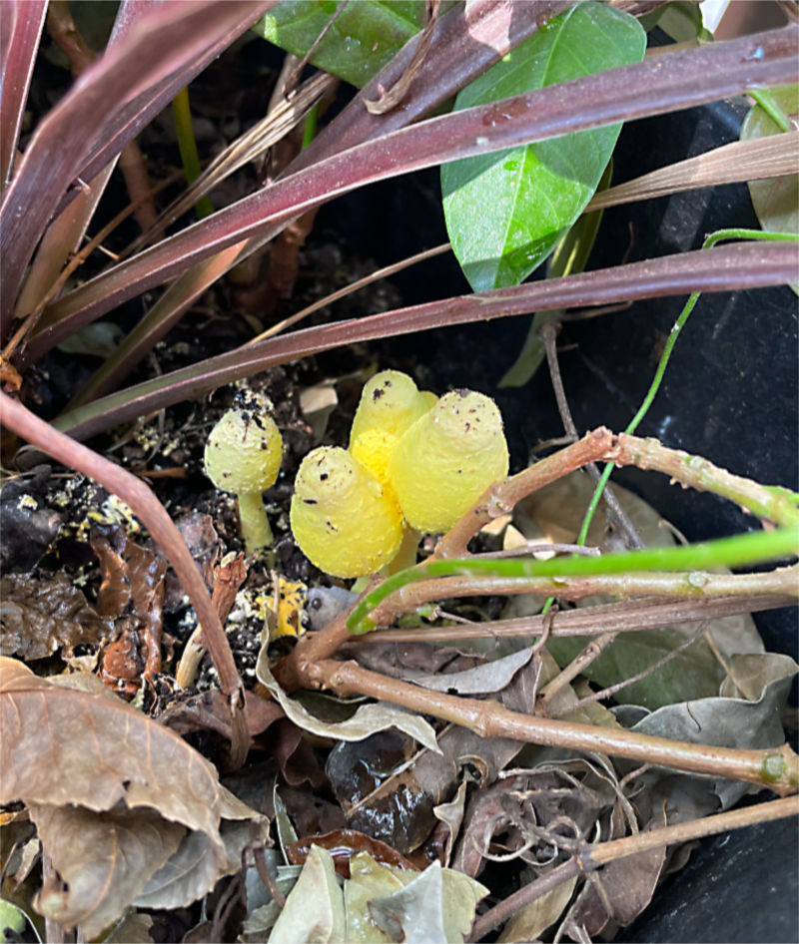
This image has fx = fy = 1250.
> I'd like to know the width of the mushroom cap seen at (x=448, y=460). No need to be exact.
approx. 0.02 metres
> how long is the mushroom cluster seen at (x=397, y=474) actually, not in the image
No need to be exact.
approx. 0.05 metres
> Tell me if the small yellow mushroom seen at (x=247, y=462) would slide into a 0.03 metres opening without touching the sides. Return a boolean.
true
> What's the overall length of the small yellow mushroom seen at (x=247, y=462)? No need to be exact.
approx. 0.03 metres
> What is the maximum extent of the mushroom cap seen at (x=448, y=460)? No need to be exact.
approx. 0.03 metres
